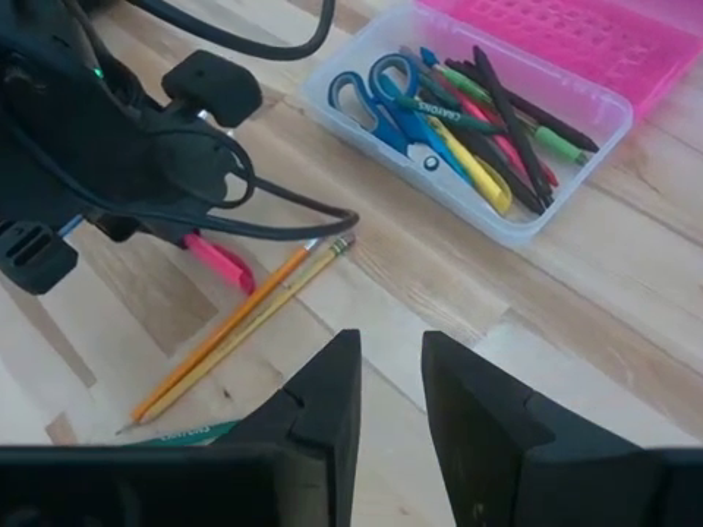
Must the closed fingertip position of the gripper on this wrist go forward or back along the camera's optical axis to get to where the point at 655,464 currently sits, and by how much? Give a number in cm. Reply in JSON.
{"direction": "back", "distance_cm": 7.2}

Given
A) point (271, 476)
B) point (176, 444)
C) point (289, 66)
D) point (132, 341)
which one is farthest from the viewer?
point (289, 66)

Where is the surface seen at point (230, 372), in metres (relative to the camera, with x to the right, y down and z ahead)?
(-0.080, 0.072, 0.312)

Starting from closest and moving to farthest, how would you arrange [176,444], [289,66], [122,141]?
[122,141] < [176,444] < [289,66]

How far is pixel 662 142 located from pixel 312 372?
37.7cm

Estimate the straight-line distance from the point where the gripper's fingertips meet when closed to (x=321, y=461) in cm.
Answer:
5.9

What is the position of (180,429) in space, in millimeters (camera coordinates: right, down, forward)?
(-109, 106, 298)

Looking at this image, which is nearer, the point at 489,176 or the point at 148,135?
the point at 148,135

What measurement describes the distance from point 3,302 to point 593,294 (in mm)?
429

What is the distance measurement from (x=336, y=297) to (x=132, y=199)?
0.505 ft

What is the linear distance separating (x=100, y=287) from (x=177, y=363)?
3.74 inches

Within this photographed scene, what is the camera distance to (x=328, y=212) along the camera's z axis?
359mm

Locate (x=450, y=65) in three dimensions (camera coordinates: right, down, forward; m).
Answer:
(0.083, -0.166, 0.398)

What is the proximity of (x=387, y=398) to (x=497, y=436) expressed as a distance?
23.4 centimetres

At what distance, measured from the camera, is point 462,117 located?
14.03 inches

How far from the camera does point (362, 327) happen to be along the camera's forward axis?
31.5cm

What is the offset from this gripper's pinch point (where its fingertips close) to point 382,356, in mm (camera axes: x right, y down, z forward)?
(11, 40, 195)

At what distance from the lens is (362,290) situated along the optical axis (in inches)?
12.87

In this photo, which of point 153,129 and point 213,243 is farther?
point 213,243

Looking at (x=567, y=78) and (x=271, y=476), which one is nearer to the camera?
(x=271, y=476)

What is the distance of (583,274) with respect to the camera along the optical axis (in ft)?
1.027

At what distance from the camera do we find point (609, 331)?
0.965ft

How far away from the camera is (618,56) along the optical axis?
0.390 m

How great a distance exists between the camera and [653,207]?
0.329 m

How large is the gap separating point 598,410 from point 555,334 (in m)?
0.049

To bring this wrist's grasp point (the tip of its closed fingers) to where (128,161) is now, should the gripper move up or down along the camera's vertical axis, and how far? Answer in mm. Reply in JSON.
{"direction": "up", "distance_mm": 62}

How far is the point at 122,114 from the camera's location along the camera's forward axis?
0.181 meters
